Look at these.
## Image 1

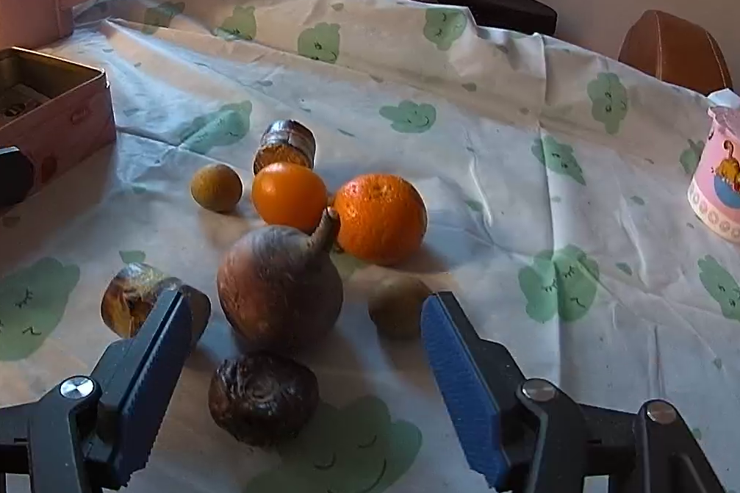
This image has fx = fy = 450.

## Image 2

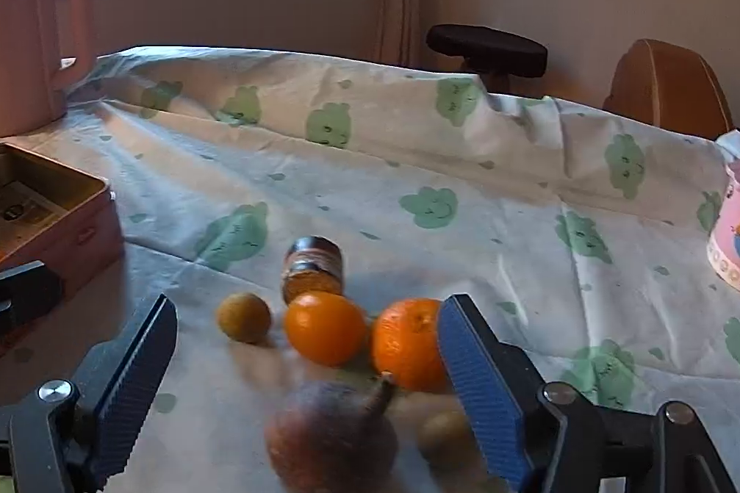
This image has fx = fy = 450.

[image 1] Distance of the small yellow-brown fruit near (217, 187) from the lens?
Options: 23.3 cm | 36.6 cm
23.3 cm
